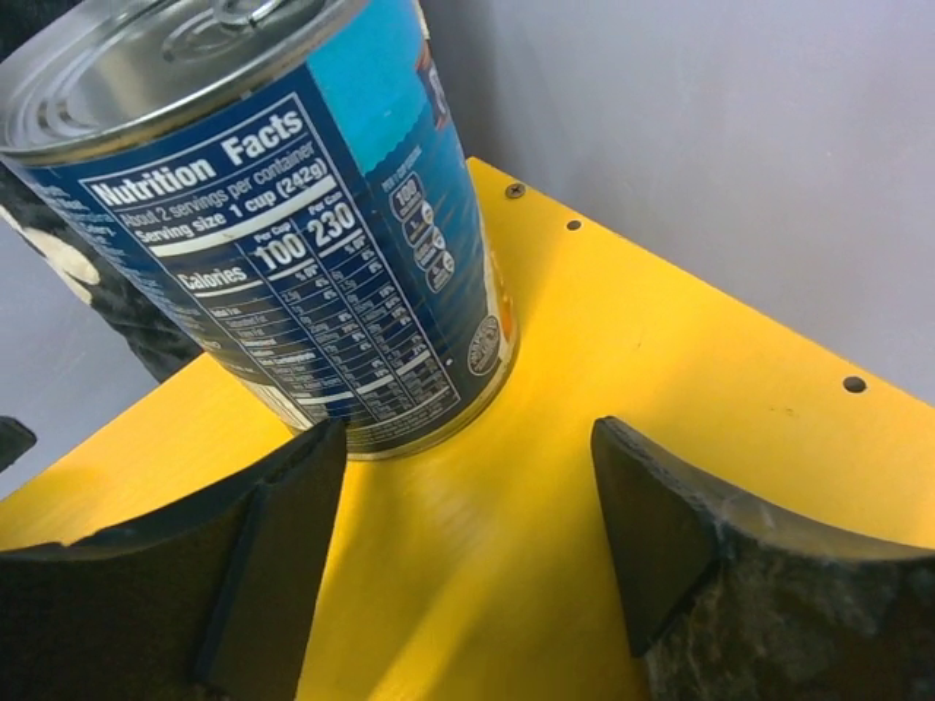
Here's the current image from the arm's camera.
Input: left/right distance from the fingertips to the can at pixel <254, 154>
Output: 3.4 centimeters to the left
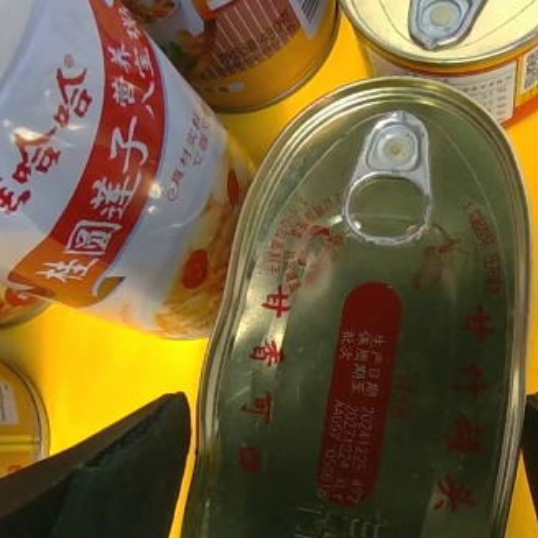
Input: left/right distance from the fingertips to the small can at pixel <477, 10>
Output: 2.9 centimeters to the right
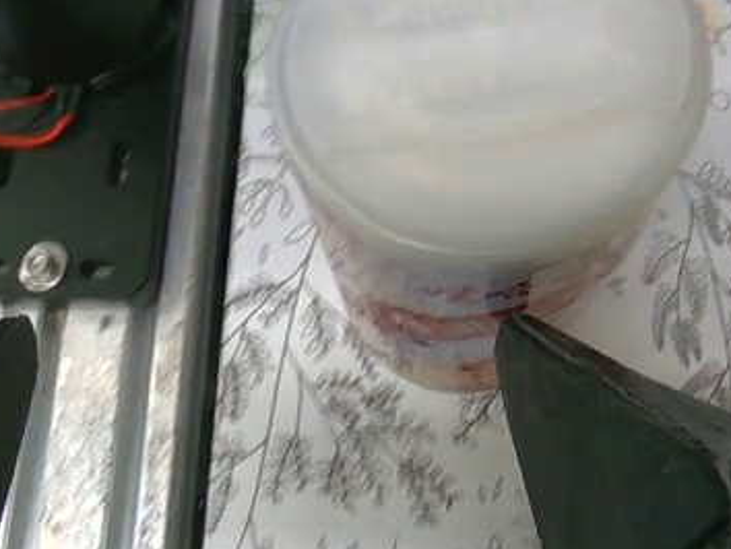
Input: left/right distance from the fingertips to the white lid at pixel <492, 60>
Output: 3.4 centimeters to the right
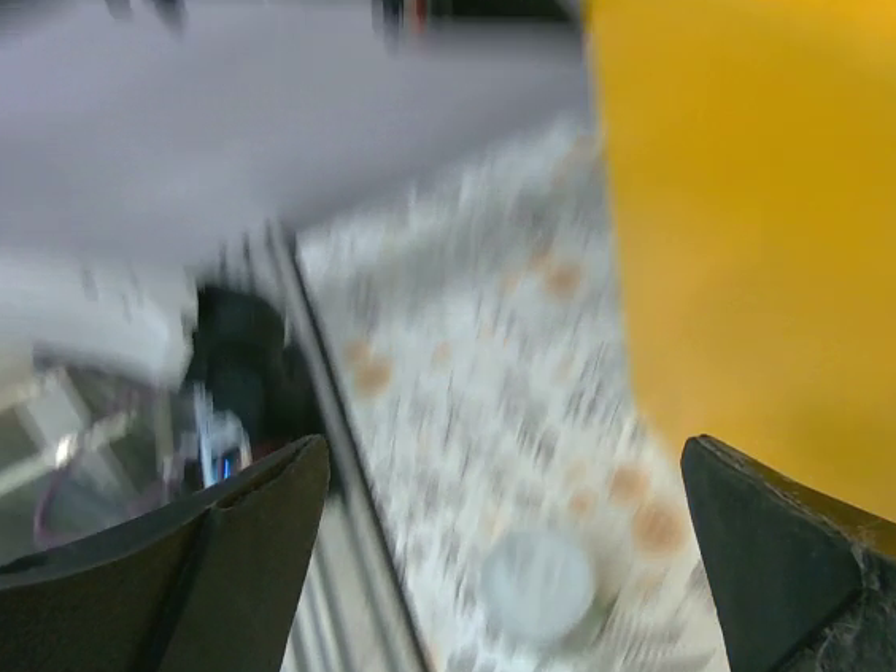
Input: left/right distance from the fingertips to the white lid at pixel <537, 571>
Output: 1.7 centimeters to the right
